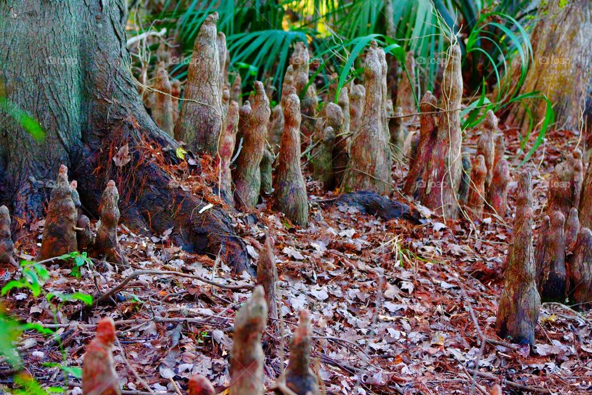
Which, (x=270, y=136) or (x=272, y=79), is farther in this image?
(x=272, y=79)

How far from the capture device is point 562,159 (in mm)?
7918

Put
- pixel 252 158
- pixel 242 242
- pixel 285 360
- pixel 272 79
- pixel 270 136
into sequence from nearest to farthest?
1. pixel 285 360
2. pixel 242 242
3. pixel 252 158
4. pixel 270 136
5. pixel 272 79

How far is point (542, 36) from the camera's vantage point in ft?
30.6

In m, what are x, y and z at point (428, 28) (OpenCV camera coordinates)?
(2.04, -2.61, 9.37)

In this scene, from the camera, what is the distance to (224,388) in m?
2.98

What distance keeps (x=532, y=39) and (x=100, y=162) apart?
24.6 ft

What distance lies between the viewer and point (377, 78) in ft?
20.0

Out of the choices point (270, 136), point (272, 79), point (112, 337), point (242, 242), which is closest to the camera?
point (112, 337)

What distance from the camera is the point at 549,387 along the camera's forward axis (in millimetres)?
3768

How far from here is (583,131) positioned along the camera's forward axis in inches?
362

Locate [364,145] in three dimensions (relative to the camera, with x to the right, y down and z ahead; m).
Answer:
(0.70, -0.54, 6.23)

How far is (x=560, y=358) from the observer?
4.12 m

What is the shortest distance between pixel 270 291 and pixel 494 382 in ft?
4.96

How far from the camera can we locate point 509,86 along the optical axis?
9.48m

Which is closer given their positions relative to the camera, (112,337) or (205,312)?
(112,337)

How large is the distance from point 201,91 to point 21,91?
4.94ft

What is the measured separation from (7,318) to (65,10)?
250cm

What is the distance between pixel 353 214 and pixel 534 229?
1.91 m

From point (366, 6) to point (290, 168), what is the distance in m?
4.99

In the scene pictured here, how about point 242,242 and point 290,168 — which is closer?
point 242,242

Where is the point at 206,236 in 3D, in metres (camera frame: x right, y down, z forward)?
(-0.67, 0.30, 4.59)

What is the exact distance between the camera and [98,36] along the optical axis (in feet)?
15.4
